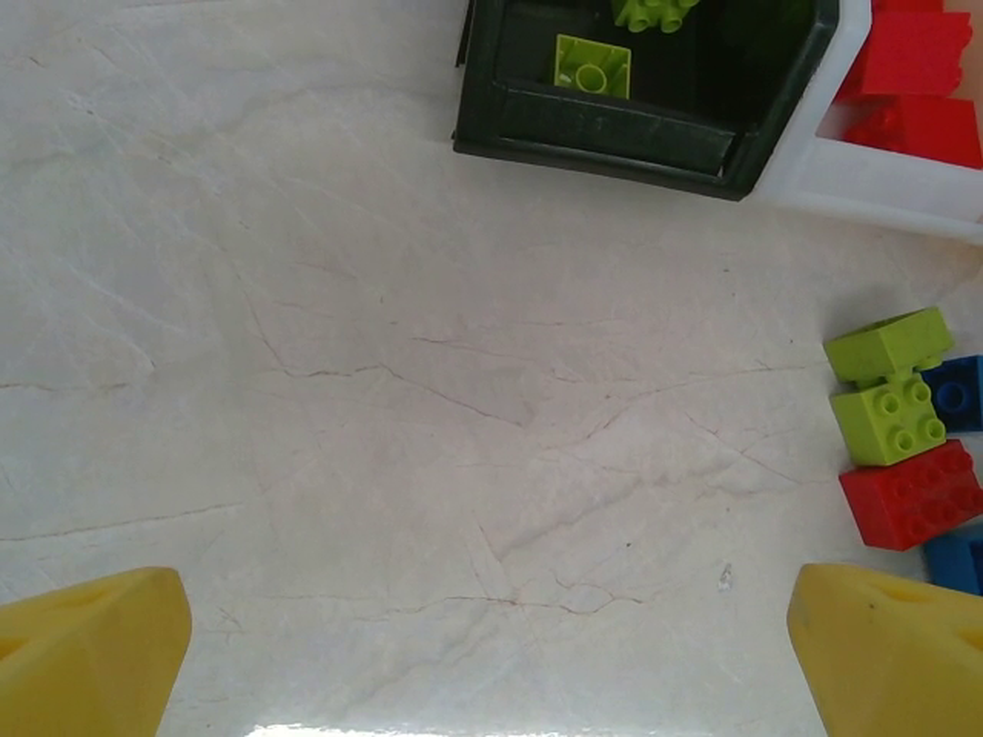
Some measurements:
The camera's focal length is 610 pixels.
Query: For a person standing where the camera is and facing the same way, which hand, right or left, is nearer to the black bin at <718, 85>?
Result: Right
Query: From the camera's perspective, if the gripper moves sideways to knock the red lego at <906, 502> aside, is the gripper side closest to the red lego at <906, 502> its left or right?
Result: Right
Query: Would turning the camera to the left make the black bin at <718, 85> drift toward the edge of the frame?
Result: Yes
